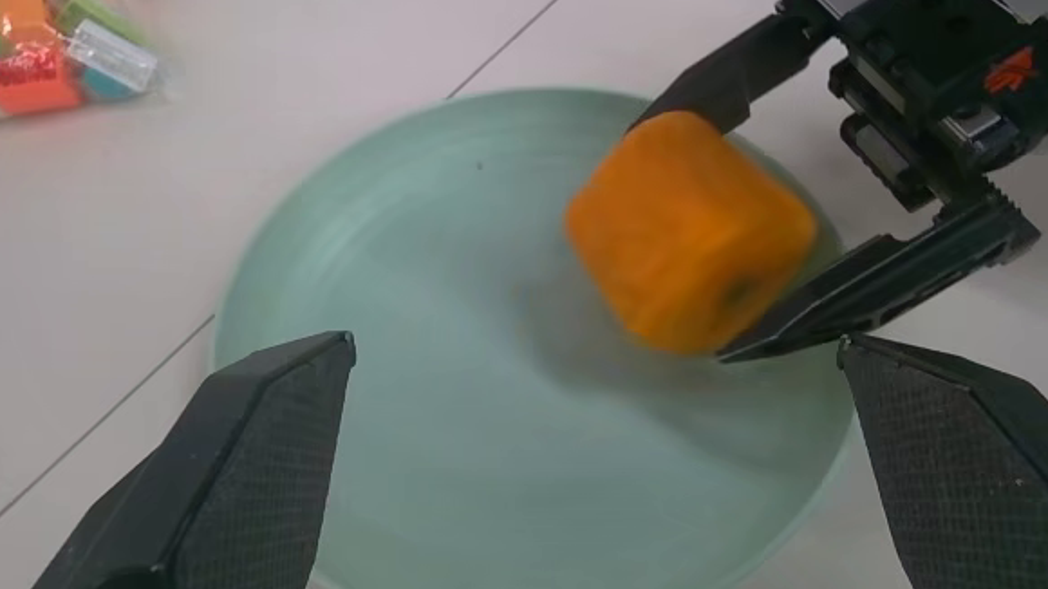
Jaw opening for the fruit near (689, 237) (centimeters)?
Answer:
5.8
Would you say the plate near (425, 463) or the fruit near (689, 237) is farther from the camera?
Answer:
plate
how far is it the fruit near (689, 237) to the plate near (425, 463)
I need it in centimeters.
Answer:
9.4
